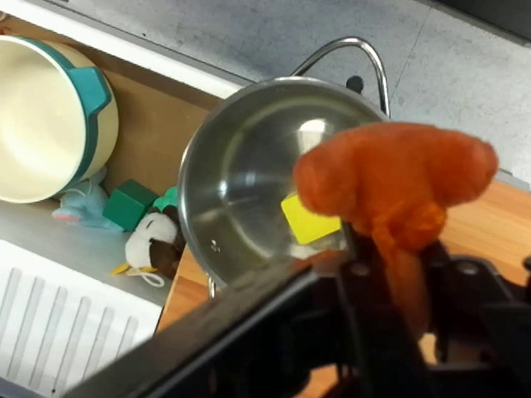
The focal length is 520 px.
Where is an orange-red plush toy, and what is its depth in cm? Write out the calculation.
Pixel: (398, 166)
Edge pixels: (293, 173), (440, 235)
Size in the image = √((440 - 293)² + (235 - 173)²) = 160 px
True size ≈ 4.5 cm
Distance = focal length · true size / size in the image = 520 · 4.5 / 160 = 14.6 cm
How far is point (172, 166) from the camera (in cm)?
45.0
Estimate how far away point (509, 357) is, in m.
0.089
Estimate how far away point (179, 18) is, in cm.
96.3
